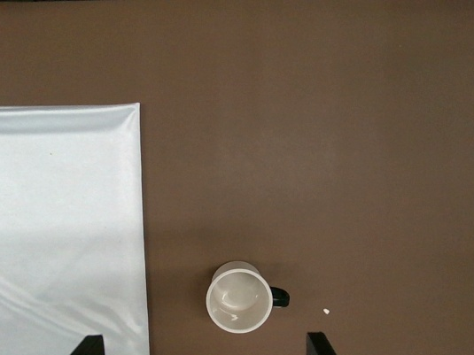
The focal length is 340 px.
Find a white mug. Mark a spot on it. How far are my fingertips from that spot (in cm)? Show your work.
Where the fingertips would meet: at (206, 338), depth: about 16.4 cm
White mug: at (239, 298), depth: about 57.6 cm
Forward = object depth - fingertip depth = 57.6 - 16.4 = 41.2 cm
Right of the fingertips: about 2.9 cm
Down from the fingertips: about 8.3 cm
Distance = sqrt(forward^2 + right^2 + down^2) = sqrt(41.2^2 + 2.9^2 + 8.3^2) = 42.1 cm
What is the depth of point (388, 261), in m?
0.58
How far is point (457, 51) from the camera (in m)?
0.56
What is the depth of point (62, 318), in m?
0.57
